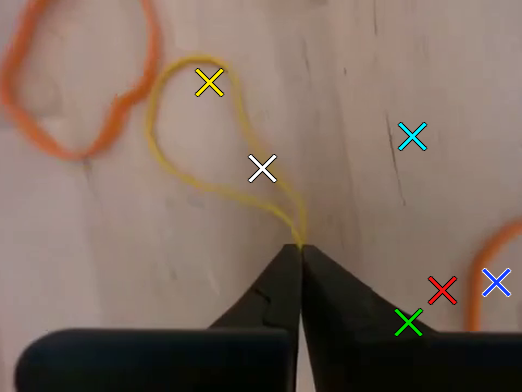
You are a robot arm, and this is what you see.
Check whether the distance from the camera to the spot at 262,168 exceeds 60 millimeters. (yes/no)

Yes

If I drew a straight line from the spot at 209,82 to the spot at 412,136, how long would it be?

The distance is about 68 millimeters.

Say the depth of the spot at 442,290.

113 millimeters or so.

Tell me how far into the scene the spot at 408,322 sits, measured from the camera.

I'd say 61 millimeters.

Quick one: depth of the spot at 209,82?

Roughly 116 millimeters from the viewpoint.

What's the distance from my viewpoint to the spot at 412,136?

Depth: 111 millimeters.

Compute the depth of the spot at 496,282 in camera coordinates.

111 millimeters from the camera.

